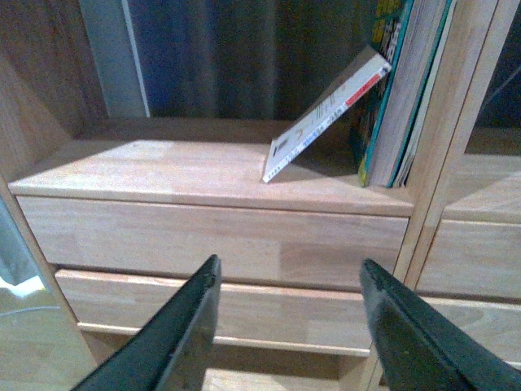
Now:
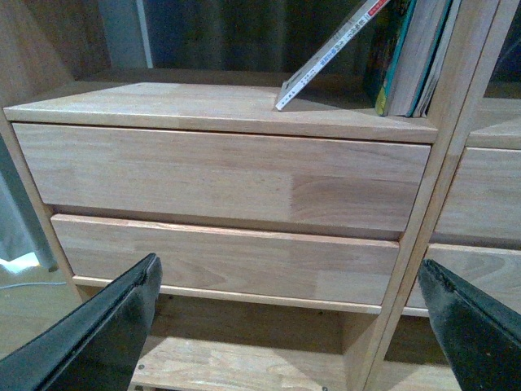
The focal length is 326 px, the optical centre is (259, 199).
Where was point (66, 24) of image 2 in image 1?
[64, 88]
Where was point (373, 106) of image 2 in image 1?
[356, 172]
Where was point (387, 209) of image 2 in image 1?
hidden
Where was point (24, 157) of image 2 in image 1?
[28, 224]
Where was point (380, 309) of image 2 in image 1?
[369, 352]
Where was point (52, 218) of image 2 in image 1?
[56, 275]
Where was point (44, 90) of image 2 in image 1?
[45, 156]
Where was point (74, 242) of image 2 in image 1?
[77, 295]
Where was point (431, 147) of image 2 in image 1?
[408, 219]
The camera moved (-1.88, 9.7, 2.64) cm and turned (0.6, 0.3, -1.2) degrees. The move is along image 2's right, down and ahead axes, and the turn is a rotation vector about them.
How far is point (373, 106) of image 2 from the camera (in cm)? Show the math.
Same point in image 1: (356, 172)
Lens distortion: small
With the camera's turn undone = (356, 172) rotated by (-0.6, -0.3, 1.2) degrees = (355, 177)
Parallax in y = 177 - 106 = 71 px
Pixels from centre = 177 - 199 = -22 px
Depth = (focal length * move down - pixels from centre * move ahead) / parallax = (326 * 9.7 - (-22) * 2.64) / 71 = (3162.2 - (-58.08)) / 71 = 3220.28 / 71 = 45.4 cm
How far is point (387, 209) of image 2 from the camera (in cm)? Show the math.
Same point in image 1: hidden, so can't triangulate
Depth ≈ 44.2 cm
